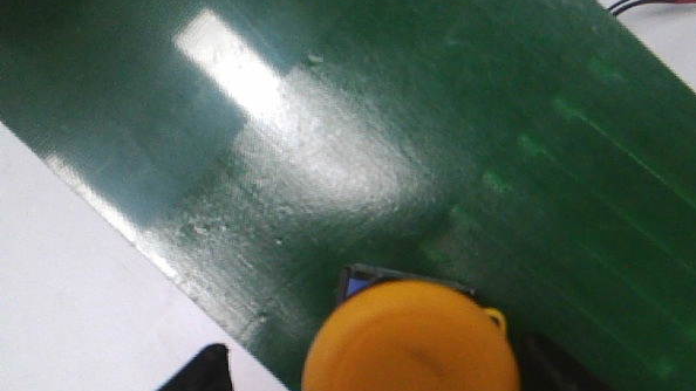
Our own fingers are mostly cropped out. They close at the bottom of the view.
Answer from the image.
- How much space is there between your fingertips and the yellow button at pixel [413, 385]? Round it.
- 1 centimeter
